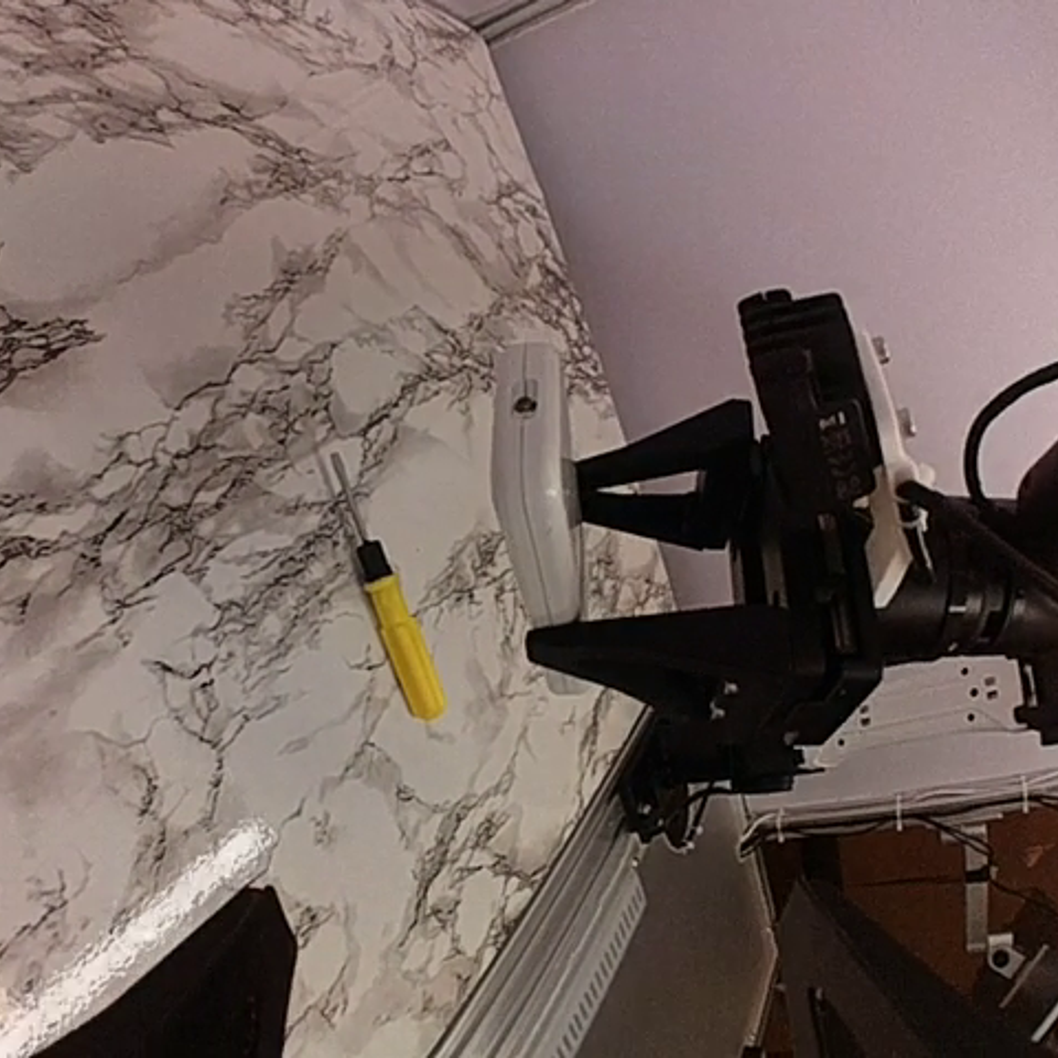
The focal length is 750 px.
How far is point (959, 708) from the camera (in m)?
0.463
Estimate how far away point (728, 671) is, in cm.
19.7
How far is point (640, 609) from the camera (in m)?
0.703
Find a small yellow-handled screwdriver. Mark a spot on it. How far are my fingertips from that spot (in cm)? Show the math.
Where the fingertips would meet: pixel (535, 930), depth ≈ 9.3 cm
Small yellow-handled screwdriver: pixel (404, 640), depth ≈ 37.5 cm
Forward = object depth - fingertip depth = 37.5 - 9.3 = 28.2 cm
Right of the fingertips ≈ -6.4 cm
Down from the fingertips ≈ -0.4 cm
Distance = √(forward² + right² + down²) = √(28.2² + (-6.4)² + (-0.4)²) = 28.9 cm
